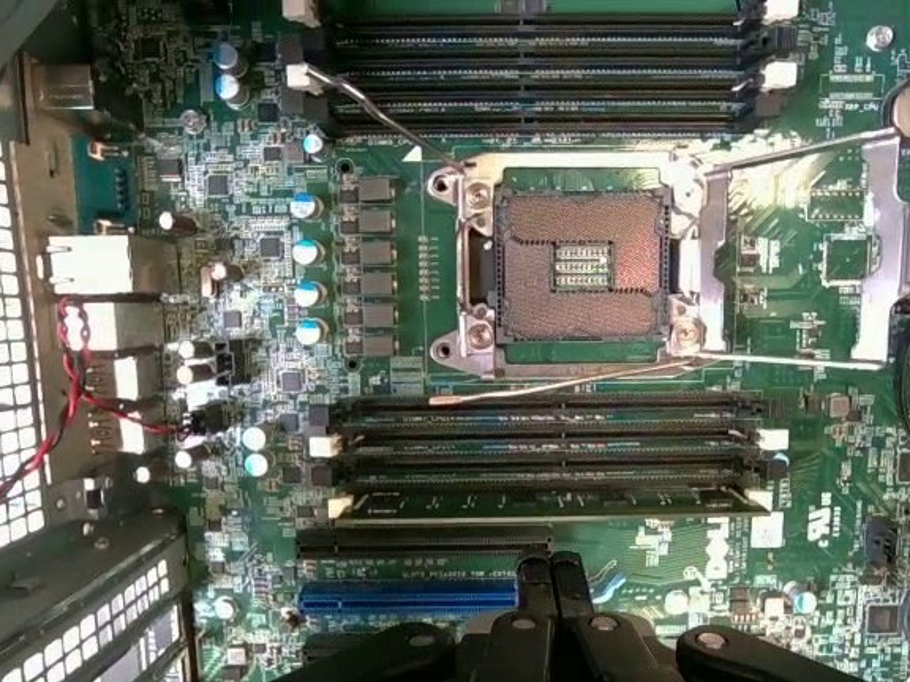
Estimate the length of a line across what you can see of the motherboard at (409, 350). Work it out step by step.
Physical size ≈ 22.8 cm
Opposite edges: (118, 348), (889, 355)
Apparent size = √((889 - 118)² + (355 - 348)²) = 771 px
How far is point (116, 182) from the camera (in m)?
0.202
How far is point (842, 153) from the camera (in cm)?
20.8
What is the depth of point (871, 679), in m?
0.232
